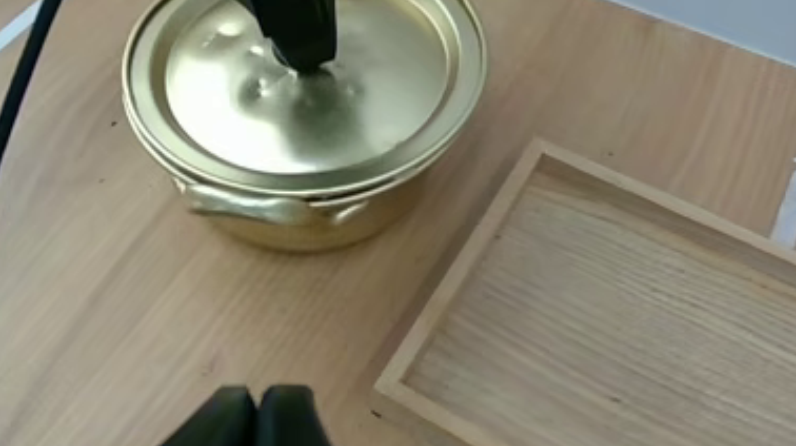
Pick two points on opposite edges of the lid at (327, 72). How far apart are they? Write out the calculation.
Actual span ≈ 16.6 cm
Opposite edges: (128, 110), (484, 43)
Apparent span = √((484 - 128)² + (110 - 43)²) = 362 px
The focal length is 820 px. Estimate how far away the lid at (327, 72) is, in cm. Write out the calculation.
Depth = focal length × actual span / apparent span = 820 × 16.6 / 362 = 37.6 cm
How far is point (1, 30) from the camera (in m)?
0.50
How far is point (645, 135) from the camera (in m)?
0.45
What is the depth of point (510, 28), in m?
0.50
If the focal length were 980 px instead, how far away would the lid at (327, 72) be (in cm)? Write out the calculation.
Depth = focal length × actual span / apparent span = 980 × 16.6 / 362 = 44.9 cm
